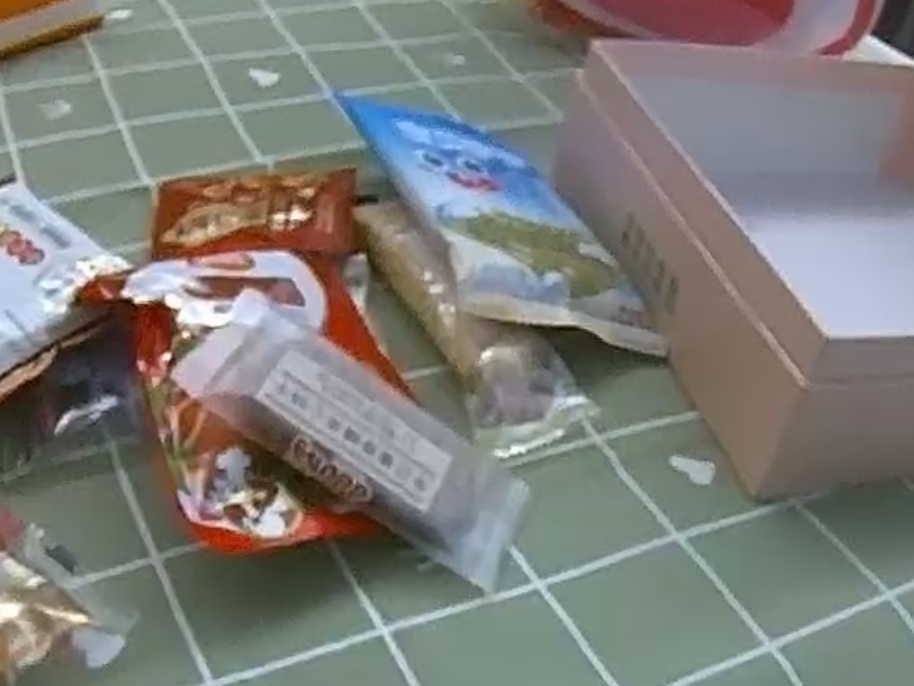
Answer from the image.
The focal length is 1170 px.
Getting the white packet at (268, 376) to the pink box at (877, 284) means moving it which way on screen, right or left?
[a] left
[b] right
[b] right
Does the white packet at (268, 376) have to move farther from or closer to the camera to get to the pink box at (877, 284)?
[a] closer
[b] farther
[b] farther
